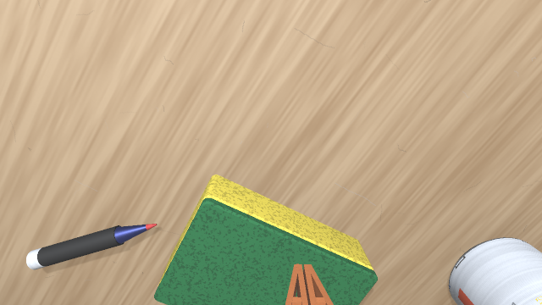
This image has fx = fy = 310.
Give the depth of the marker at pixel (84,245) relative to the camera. 190 millimeters
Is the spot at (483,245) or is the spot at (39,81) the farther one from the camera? the spot at (483,245)
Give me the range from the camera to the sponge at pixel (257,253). 167 millimeters
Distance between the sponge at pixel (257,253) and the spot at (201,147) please 70 millimeters
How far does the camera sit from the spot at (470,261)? 207 millimeters
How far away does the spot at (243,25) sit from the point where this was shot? 164 millimeters
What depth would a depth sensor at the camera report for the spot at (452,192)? 202 millimeters
